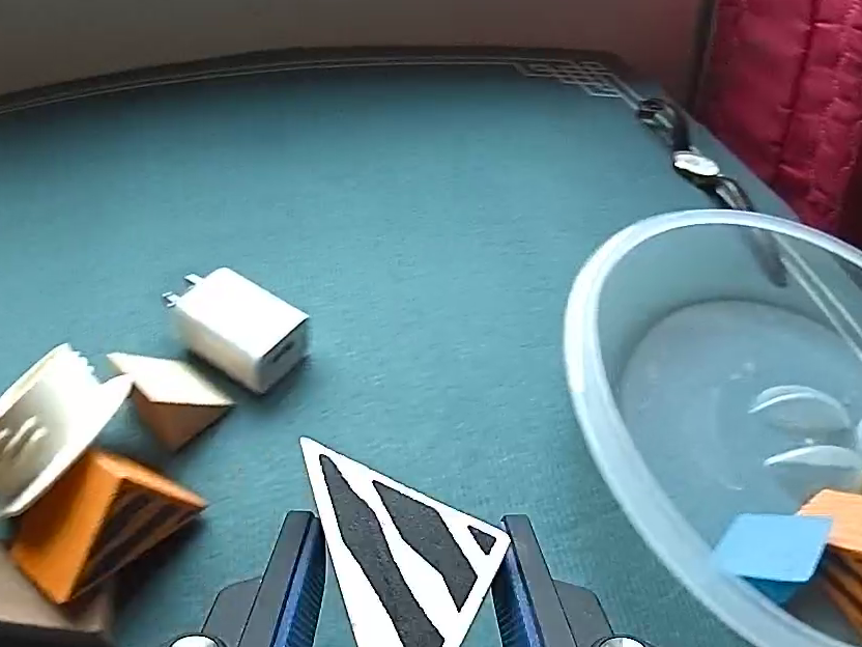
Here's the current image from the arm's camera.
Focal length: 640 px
Vertical direction of the white charger from the orange block located at 105,511 in the frame: up
If the white charger were picked up and set down at the orange block located at 105,511, it would have traveled across the image to the left.
